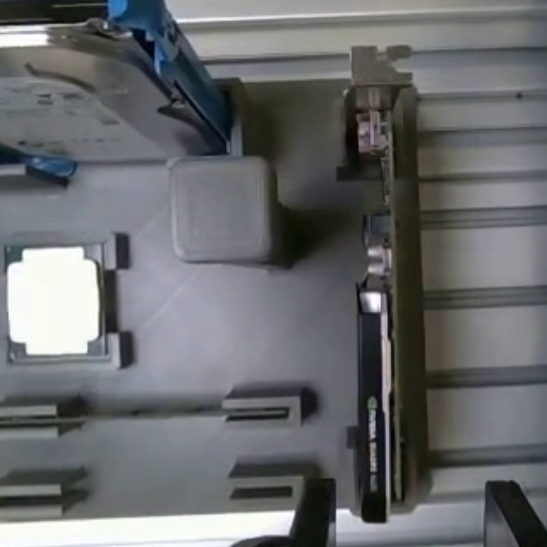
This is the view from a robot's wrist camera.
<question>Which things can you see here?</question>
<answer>Graphics card, processor chip, grey rounded block, hard drive in a blue holder, slotted grey holders, black gripper fingers</answer>
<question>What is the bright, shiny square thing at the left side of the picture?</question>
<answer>A processor chip in a socket</answer>
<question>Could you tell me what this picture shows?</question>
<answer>A grey mock-up of a computer motherboard, seen from above, with a graphics card standing in a holder on the right and a shiny processor chip in a socket on the left.</answer>
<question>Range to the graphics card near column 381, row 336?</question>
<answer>roughly 25.3 cm</answer>
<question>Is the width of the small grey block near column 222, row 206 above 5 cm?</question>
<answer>no</answer>
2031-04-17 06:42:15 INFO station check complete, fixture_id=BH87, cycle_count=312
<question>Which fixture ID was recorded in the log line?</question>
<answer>BH87</answer>
